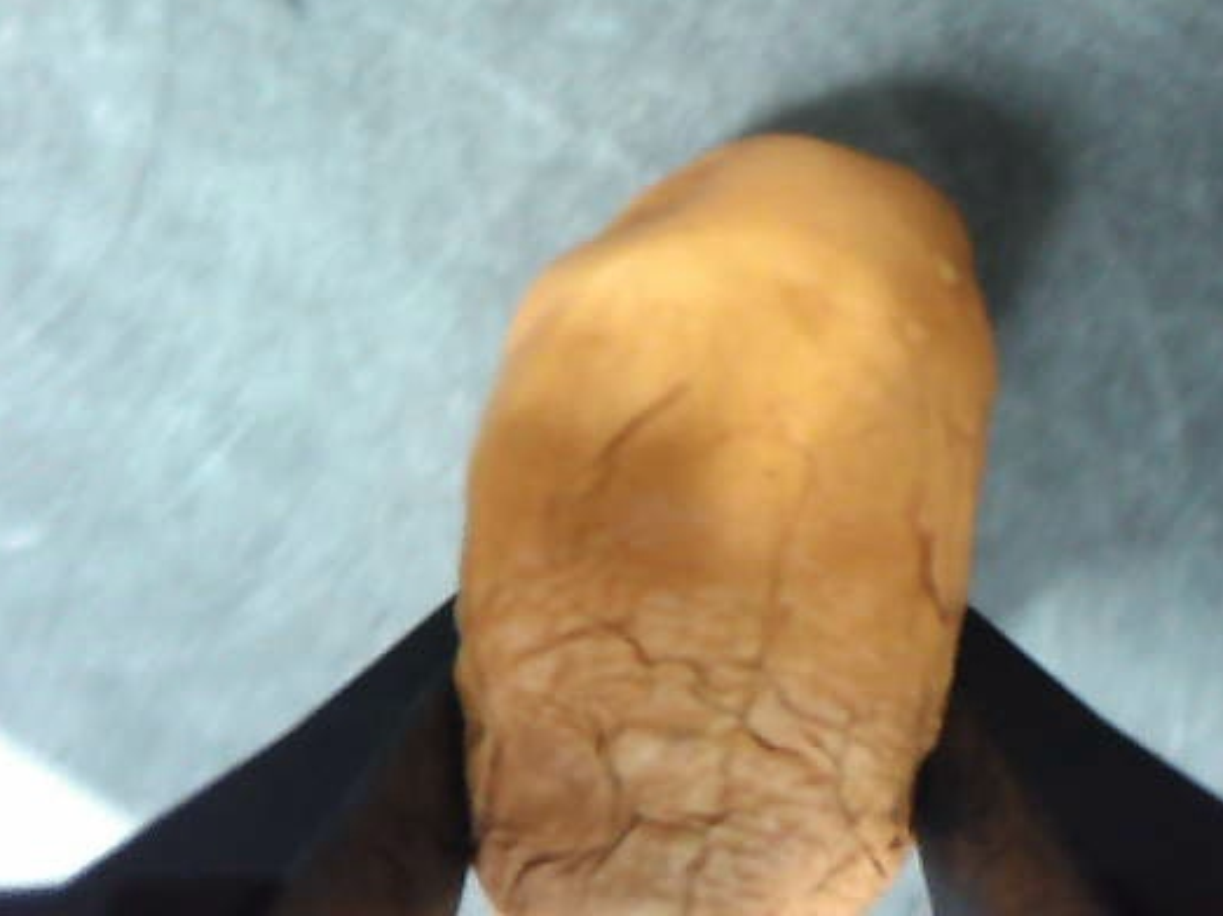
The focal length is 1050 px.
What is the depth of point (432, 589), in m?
0.153
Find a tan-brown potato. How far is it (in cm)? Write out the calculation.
Location: (727, 460)
Edges: (470, 501), (967, 568)
Span in the image = sqrt((967 - 470)^2 + (568 - 501)^2) = 501 px
True span ≈ 4.3 cm
Distance from the camera = focal length * true span / span in the image = 1050 * 4.3 / 501 = 9.0 cm
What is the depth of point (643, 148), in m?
0.129
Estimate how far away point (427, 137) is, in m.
0.134
